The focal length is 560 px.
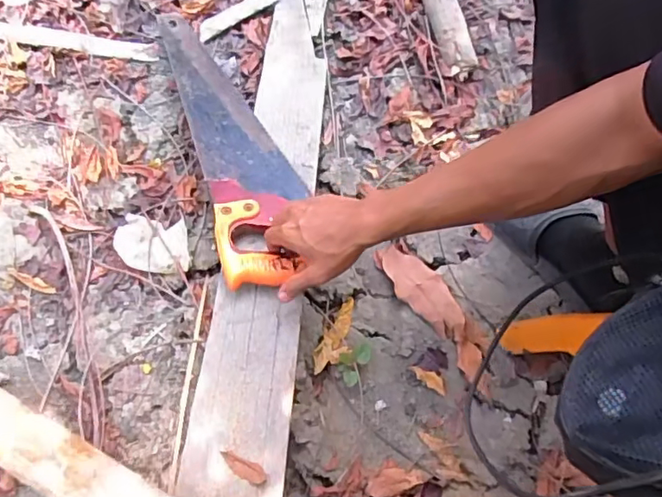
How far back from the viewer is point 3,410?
0.513 metres

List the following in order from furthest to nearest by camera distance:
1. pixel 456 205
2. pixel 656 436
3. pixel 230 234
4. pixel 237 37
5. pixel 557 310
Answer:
pixel 237 37
pixel 557 310
pixel 230 234
pixel 456 205
pixel 656 436

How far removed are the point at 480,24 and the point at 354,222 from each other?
549 mm

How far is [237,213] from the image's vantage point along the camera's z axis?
654mm

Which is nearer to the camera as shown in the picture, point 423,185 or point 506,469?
point 423,185

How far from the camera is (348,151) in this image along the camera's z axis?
812 millimetres

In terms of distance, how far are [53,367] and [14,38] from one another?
55.8 centimetres

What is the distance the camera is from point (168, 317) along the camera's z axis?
717mm

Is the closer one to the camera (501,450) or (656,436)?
(656,436)

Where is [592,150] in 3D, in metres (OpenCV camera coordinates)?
(0.182, -0.069, 0.401)

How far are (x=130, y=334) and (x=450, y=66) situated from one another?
602 mm

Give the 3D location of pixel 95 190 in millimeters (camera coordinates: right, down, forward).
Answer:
(-335, -83, 783)

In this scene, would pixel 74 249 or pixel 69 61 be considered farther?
pixel 69 61

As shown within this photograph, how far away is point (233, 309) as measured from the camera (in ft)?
2.075

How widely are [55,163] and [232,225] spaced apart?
34.6 cm

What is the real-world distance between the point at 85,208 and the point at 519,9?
0.749m

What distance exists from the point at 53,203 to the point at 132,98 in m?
0.196

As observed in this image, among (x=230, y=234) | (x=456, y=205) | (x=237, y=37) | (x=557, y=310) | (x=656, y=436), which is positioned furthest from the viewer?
(x=237, y=37)

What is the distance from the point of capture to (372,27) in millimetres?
887

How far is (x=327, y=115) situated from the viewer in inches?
32.82

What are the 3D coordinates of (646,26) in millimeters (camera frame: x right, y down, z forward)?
(239, -169, 436)

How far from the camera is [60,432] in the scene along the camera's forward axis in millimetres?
509

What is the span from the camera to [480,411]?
2.304 ft
